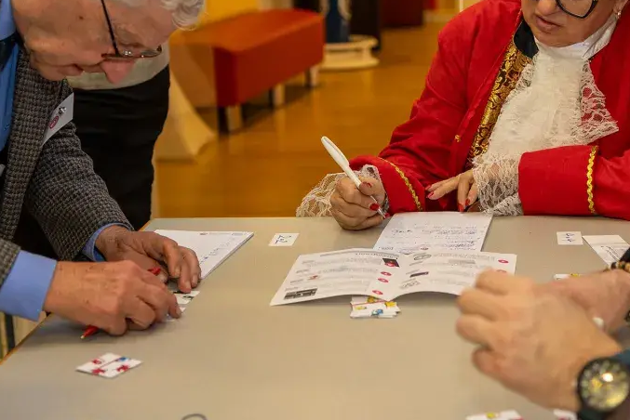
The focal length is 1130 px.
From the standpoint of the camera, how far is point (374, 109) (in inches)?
293

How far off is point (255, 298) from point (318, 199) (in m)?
0.64

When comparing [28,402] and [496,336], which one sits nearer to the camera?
[496,336]

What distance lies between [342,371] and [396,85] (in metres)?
6.68

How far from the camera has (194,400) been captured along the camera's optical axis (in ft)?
5.05

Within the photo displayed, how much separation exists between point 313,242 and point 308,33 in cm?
597

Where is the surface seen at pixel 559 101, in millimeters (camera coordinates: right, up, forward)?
(549, 244, 2523)

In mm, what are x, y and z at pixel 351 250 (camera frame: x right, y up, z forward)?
(69, -76, 2141)

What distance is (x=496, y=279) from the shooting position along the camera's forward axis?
1265 millimetres

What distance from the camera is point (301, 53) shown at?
8.00 metres

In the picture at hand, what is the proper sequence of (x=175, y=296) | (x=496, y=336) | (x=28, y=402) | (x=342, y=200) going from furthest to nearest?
(x=342, y=200) > (x=175, y=296) > (x=28, y=402) > (x=496, y=336)

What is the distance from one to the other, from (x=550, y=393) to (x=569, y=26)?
144cm

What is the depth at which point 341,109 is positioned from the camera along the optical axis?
7552 millimetres

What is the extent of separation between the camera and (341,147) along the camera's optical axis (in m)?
6.42

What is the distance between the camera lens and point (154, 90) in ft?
10.1

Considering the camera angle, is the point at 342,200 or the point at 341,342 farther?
the point at 342,200

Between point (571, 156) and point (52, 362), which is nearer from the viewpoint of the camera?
point (52, 362)

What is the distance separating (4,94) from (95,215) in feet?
0.99

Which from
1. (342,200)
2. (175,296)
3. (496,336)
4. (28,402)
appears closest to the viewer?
(496,336)

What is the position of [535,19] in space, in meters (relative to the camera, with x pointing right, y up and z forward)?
(0.48, 0.42, 2.46)

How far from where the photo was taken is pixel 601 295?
1.63 m

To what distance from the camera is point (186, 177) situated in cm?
613

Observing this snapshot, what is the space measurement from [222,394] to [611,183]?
1.08 m
